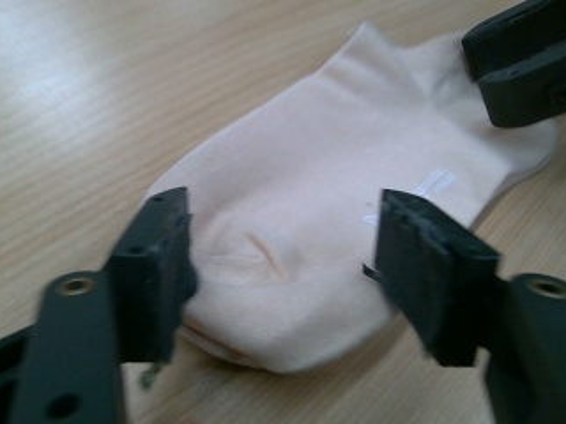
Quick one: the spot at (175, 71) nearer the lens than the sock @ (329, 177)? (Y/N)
N
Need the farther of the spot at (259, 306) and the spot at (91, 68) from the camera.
Of the spot at (259, 306) and the spot at (91, 68), the more remote from the camera is the spot at (91, 68).
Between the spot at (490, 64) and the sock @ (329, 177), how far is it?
The real-world distance between the sock @ (329, 177) and the spot at (490, 64) is approximately 4.3 inches.
